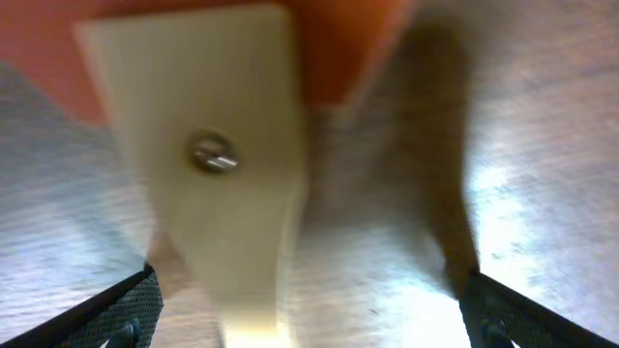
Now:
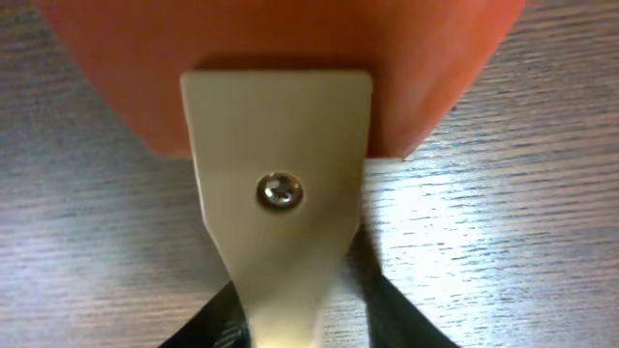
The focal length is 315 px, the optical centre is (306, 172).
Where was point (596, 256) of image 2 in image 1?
[591, 199]
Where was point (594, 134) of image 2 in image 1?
[570, 57]
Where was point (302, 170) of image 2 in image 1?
[229, 123]
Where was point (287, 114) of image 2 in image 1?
[199, 59]
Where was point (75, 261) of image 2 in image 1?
[43, 253]
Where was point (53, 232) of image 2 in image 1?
[14, 224]
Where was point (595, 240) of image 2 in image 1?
[588, 181]
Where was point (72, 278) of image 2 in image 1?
[43, 271]
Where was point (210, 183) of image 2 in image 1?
[135, 147]
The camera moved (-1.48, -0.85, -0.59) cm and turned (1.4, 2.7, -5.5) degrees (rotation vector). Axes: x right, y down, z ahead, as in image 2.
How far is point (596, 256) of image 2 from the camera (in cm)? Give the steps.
Same point in image 1: (591, 199)
Lens distortion: small
With the camera's turn undone = (591, 199) rotated by (-1.4, -2.7, 5.5) degrees = (562, 231)
Shift in x = 562 - 596 = -34 px
Pixels from centre = 562 - 306 = 256 px
Depth = (focal length * move right - pixels from centre * move ahead) / shift = (315 * (-1.48) - 256 * (-0.59)) / (-34) = (-466.2 - (-151.04)) / (-34) = -315.16 / (-34) = 9.3 cm
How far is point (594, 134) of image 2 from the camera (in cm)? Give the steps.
Same point in image 1: (570, 57)
Lens distortion: small
With the camera's turn undone = (570, 57) rotated by (-1.4, -2.7, 5.5) degrees = (553, 94)
Shift in x = 553 - 594 = -41 px
Pixels from centre = 553 - 306 = 247 px
Depth = (focal length * move right - pixels from centre * move ahead) / shift = (315 * (-1.48) - 247 * (-0.59)) / (-41) = (-466.2 - (-145.73)) / (-41) = -320.47 / (-41) = 7.8 cm
